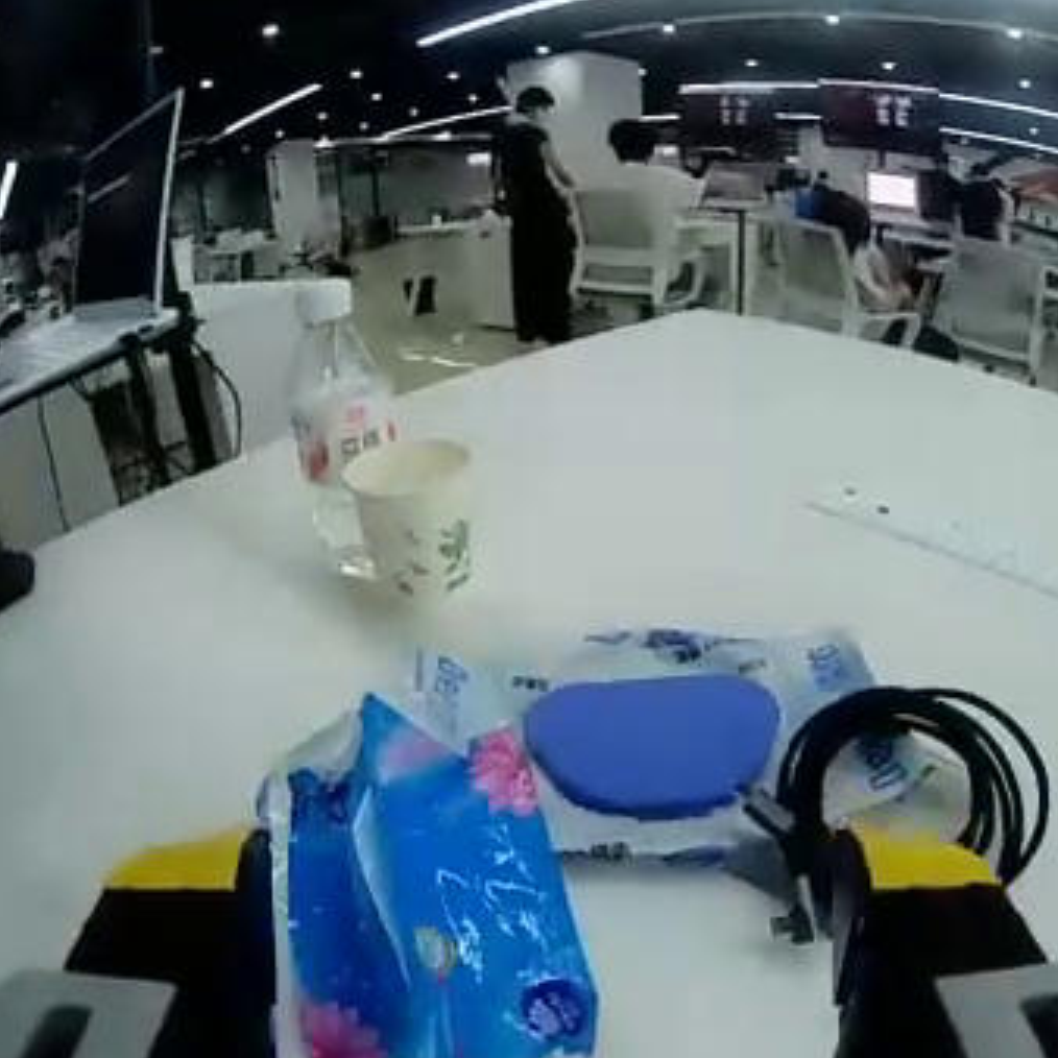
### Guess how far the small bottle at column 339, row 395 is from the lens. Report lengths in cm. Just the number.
33.8

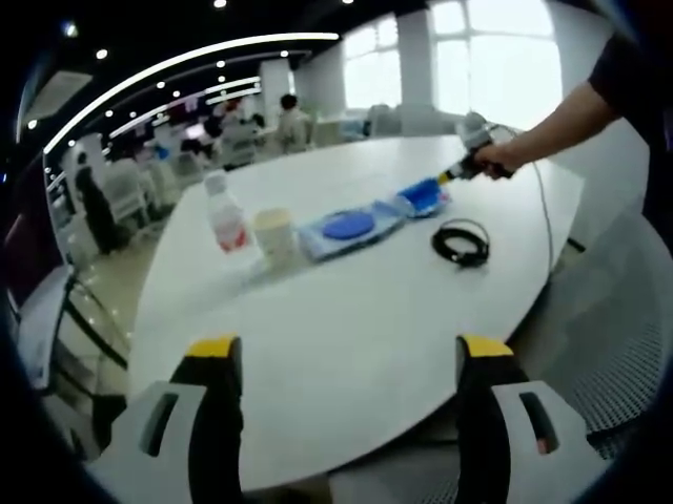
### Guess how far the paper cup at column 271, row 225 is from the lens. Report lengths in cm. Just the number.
31.6

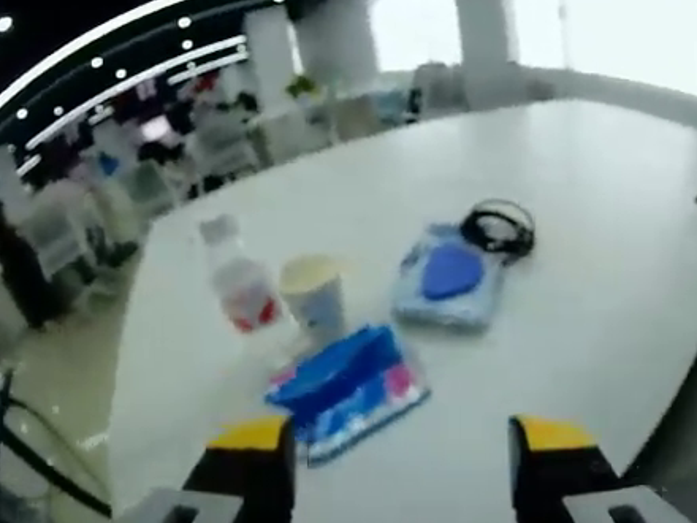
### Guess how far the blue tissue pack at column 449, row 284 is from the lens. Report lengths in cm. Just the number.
39.9

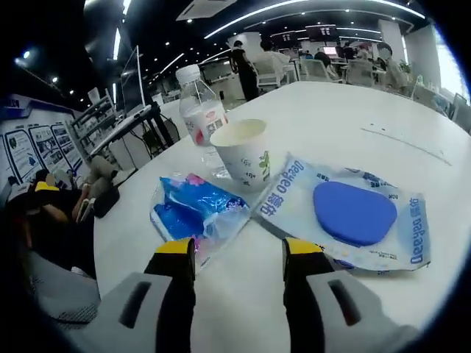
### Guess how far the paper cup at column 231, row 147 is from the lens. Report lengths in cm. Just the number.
16.0

